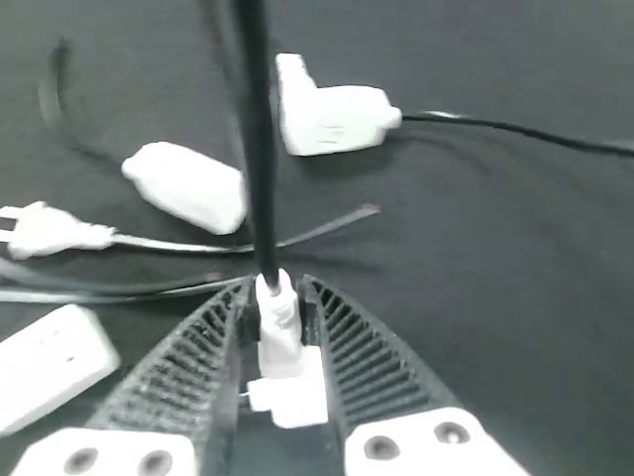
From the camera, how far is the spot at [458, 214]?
It's roughly 9.0 inches from the lens.

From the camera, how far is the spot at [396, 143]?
It's roughly 9.7 inches from the lens.

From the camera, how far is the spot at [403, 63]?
It's roughly 10.9 inches from the lens.

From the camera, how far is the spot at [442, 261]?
It's roughly 8.5 inches from the lens.

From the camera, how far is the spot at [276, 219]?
It's roughly 8.8 inches from the lens.

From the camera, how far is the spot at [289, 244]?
It's roughly 8.5 inches from the lens.

